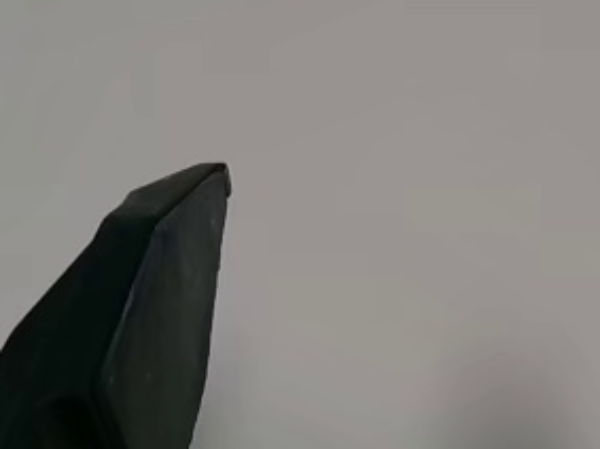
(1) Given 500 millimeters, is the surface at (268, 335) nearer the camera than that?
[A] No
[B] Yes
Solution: [B] Yes
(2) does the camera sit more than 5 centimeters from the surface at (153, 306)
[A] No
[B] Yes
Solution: [B] Yes
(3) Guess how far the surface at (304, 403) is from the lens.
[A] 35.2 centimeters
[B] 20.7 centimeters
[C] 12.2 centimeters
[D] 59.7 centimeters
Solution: [B] 20.7 centimeters
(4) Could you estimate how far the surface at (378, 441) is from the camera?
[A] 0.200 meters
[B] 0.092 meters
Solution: [A] 0.200 meters
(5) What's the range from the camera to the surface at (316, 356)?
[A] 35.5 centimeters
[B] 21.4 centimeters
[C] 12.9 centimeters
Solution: [B] 21.4 centimeters
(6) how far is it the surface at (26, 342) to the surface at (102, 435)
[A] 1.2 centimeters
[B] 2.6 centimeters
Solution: [A] 1.2 centimeters
